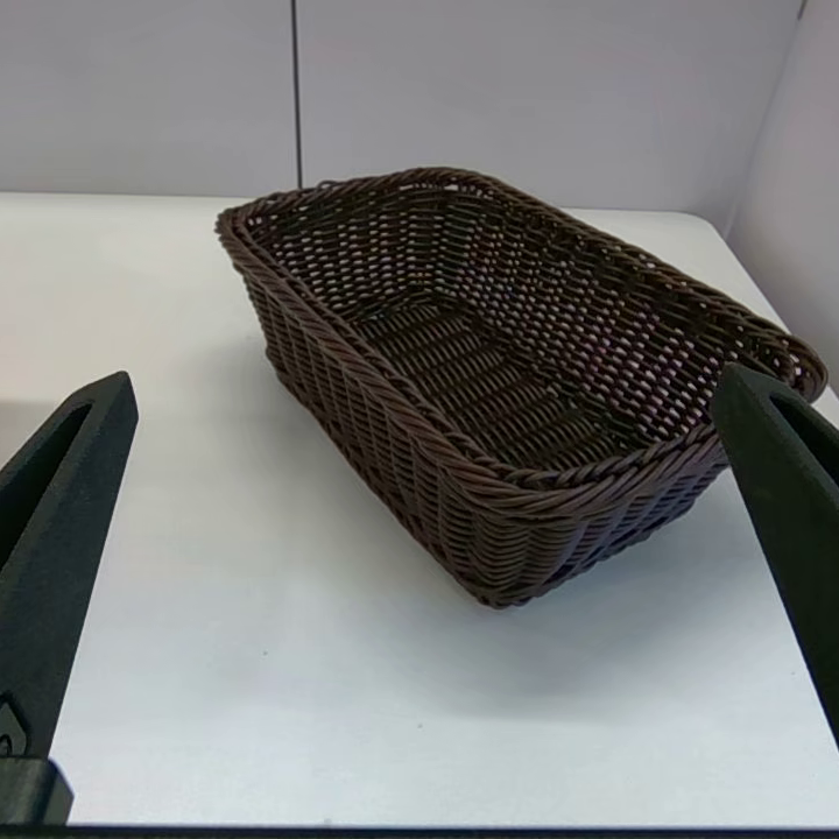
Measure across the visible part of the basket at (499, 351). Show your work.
Physical size: about 18.9 cm
Edges: (346, 456), (601, 233)
Size in the image = sqrt((601 - 346)^2 + (456 - 233)^2) = 339 px
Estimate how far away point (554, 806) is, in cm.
26.1
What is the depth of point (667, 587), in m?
0.335
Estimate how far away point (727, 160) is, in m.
0.615
